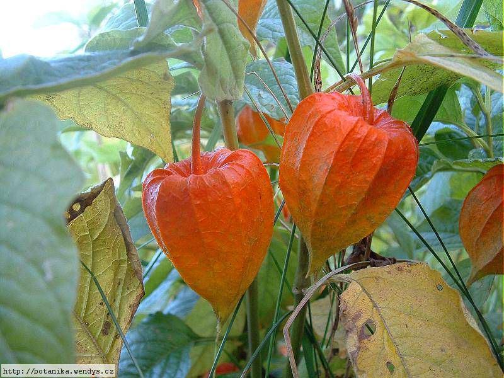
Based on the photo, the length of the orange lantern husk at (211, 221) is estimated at 6.4 cm.
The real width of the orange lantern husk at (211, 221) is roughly 3.5 cm.
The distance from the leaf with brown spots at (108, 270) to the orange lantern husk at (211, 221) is 5.7 cm.
